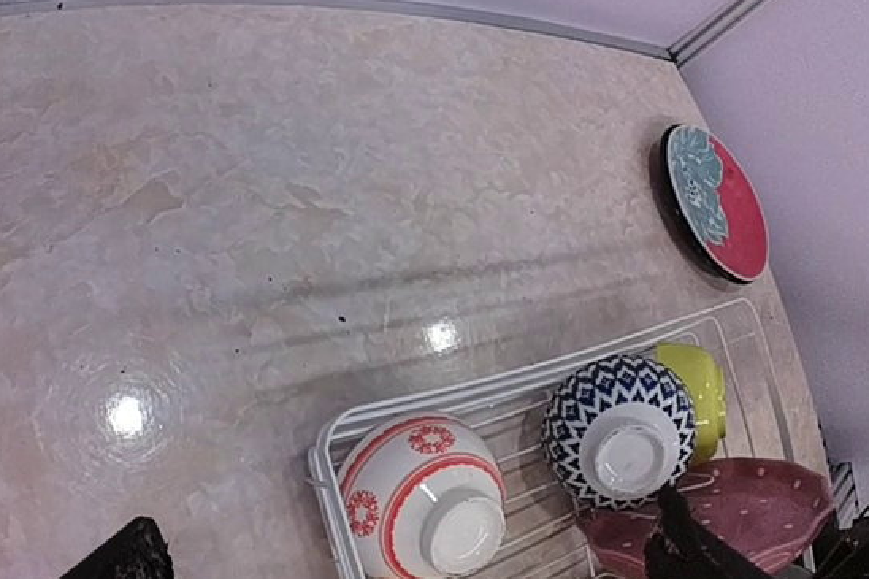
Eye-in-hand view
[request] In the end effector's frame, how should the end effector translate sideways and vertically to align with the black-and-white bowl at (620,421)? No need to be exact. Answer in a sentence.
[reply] Move the gripper 14 centimeters right and 14 centimeters down.
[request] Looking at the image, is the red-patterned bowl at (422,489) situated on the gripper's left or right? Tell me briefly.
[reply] From what I can see, right.
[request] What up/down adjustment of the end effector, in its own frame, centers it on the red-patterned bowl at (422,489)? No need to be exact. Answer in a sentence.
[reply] The up/down offset of the red-patterned bowl at (422,489) from the tool axis, in the tool frame, is 14 centimeters down.
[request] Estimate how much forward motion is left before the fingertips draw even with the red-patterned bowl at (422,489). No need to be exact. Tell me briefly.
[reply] About 14 centimeters along the axis.
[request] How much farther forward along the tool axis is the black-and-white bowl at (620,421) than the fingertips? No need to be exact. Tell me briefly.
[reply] 19 centimeters.
